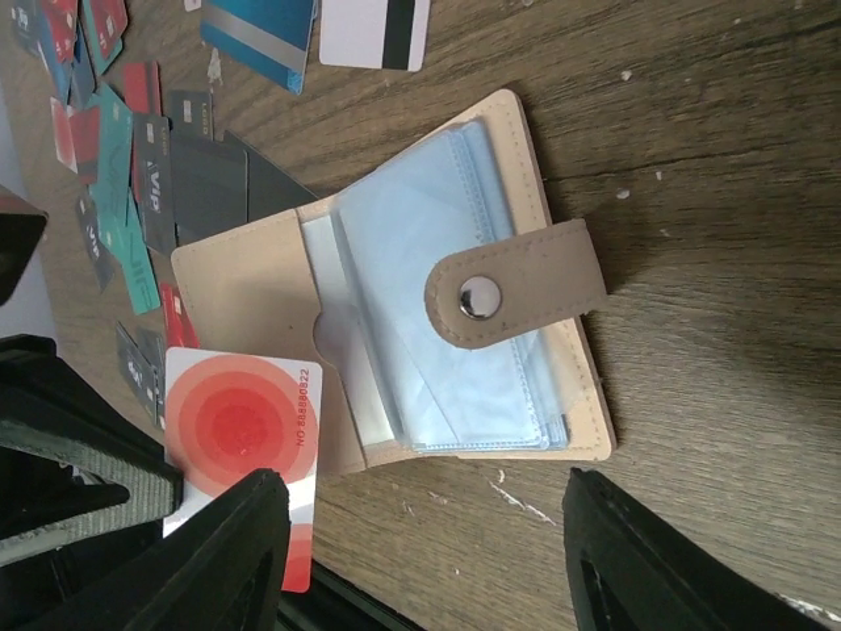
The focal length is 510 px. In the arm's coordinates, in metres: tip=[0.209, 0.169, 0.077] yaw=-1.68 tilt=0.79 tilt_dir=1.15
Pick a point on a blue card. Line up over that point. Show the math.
Blue card: at (264, 33)
Where the gripper would land: (586, 405)
Error right in the image: about -0.150 m
Error up in the image: about 0.122 m
Image right, in the arm's axes = (cos(yaw), sin(yaw)) = (cos(-1.68), sin(-1.68)) = (-0.109, -0.994)
Image up, in the arm's axes = (-sin(yaw), cos(yaw)) = (0.994, -0.109)
Move = error right * image right + error up * image up = -0.150 * (-0.109, -0.994) + 0.122 * (0.994, -0.109) = (0.138, 0.136) m
Target = tip + move = (0.209, 0.169) + (0.138, 0.136) = (0.347, 0.305) m
Distance to move = sqrt(0.138^2 + 0.136^2) = 0.194 m
Already lined up (within 0.02 m)? 0.194 >= 0.02, so no
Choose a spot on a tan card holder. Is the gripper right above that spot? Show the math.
Tan card holder: at (246, 283)
Where the gripper would land: (586, 405)
Error right in the image: about -0.129 m
Error up in the image: about 0.023 m
Image right, in the arm's axes = (cos(yaw), sin(yaw)) = (cos(-1.68), sin(-1.68)) = (-0.109, -0.994)
Image up, in the arm's axes = (-sin(yaw), cos(yaw)) = (0.994, -0.109)
Move = error right * image right + error up * image up = -0.129 * (-0.109, -0.994) + 0.023 * (0.994, -0.109) = (0.037, 0.126) m
Target = tip + move = (0.209, 0.169) + (0.037, 0.126) = (0.246, 0.295) m
Distance to move = sqrt(0.037^2 + 0.126^2) = 0.131 m
Lined up (within 0.02 m)? 0.131 >= 0.02, so no
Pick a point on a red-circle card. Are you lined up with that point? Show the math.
Red-circle card: at (243, 413)
Where the gripper would land: (586, 405)
Error right in the image: about -0.097 m
Error up in the image: about -0.016 m
Image right, in the arm's axes = (cos(yaw), sin(yaw)) = (cos(-1.68), sin(-1.68)) = (-0.109, -0.994)
Image up, in the arm's axes = (-sin(yaw), cos(yaw)) = (0.994, -0.109)
Move = error right * image right + error up * image up = -0.097 * (-0.109, -0.994) + (-0.016) * (0.994, -0.109) = (-0.005, 0.098) m
Target = tip + move = (0.209, 0.169) + (-0.005, 0.098) = (0.204, 0.267) m
Distance to move = sqrt((-0.005)^2 + 0.098^2) = 0.098 m
Lined up (within 0.02 m)? 0.098 >= 0.02, so no
